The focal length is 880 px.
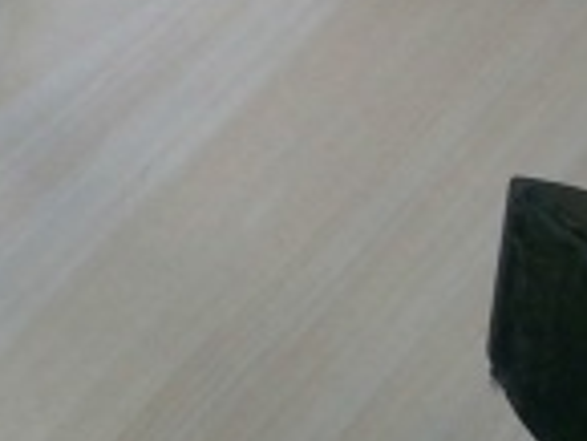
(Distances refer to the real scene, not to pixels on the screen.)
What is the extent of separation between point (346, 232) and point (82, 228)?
0.073 meters

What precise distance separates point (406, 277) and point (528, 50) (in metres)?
0.080

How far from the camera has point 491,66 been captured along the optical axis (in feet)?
0.890

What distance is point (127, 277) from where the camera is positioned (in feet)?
0.779

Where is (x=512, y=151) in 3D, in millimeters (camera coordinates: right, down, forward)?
(61, -20, 267)

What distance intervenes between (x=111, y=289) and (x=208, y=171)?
43mm

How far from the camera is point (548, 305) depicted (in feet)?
0.313

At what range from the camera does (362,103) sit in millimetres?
261

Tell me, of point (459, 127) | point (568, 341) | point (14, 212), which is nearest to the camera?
point (568, 341)

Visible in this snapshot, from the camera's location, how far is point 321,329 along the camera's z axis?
0.805 ft

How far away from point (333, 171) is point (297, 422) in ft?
0.229

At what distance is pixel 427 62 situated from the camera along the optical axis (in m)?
0.268

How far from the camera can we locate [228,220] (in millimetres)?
246

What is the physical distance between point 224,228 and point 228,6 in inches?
2.64

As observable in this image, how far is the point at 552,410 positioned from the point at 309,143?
16.6 cm

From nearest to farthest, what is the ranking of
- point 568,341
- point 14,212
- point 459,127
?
point 568,341, point 14,212, point 459,127

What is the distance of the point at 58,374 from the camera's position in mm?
229

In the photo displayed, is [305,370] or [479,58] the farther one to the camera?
[479,58]

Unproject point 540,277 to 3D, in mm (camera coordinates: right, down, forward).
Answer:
(25, 6, 97)

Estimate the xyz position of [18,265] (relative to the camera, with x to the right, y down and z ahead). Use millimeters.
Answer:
(-75, 12, 232)

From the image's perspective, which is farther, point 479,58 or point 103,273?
point 479,58

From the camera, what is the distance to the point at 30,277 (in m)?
0.232
